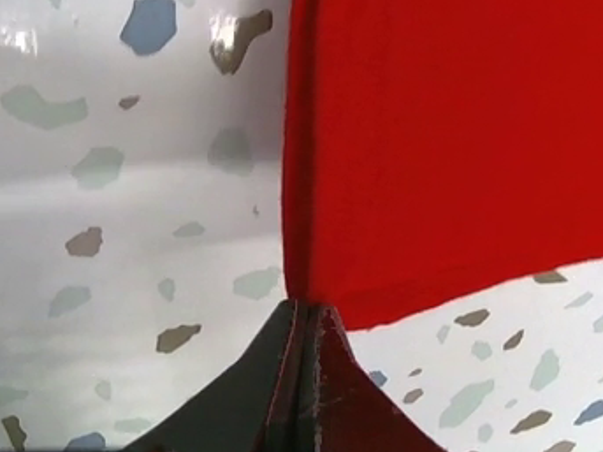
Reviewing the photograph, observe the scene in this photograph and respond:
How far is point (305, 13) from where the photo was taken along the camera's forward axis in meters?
0.170

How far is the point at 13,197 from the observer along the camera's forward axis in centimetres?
18.1

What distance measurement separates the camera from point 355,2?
172 mm

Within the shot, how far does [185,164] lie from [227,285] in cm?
4.4

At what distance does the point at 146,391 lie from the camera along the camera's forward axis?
0.745 ft

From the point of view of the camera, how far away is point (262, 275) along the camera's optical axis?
21.3cm

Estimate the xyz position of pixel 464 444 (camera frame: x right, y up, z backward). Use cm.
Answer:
(6.9, -9.1, -28.7)

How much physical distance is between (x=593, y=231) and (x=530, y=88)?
0.066 meters

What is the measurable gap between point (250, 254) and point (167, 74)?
61 millimetres

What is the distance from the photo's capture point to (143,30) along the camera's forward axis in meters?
0.166

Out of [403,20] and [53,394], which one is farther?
[53,394]

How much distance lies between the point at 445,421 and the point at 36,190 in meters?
0.181

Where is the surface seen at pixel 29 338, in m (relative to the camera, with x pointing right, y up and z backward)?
(-0.079, -0.033, -0.205)

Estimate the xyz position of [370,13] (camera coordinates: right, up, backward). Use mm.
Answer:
(18, 55, -175)

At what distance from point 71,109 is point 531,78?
0.128 m

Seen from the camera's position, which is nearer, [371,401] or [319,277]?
[371,401]

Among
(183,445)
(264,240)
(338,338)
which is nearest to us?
(183,445)

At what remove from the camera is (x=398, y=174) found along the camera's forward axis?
0.666ft

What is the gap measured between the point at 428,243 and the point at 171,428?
14.8 cm

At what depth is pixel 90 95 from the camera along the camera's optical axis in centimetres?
17.1

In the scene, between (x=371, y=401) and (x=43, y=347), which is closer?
(x=371, y=401)

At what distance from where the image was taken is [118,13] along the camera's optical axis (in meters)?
0.162

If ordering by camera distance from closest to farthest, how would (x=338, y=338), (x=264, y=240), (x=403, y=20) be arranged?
(x=338, y=338) < (x=403, y=20) < (x=264, y=240)
